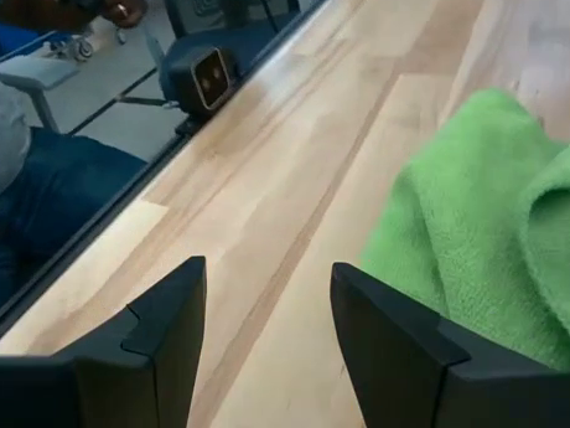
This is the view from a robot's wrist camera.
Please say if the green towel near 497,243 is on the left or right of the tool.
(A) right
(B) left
A
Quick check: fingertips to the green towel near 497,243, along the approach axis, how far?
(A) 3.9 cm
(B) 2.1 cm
A
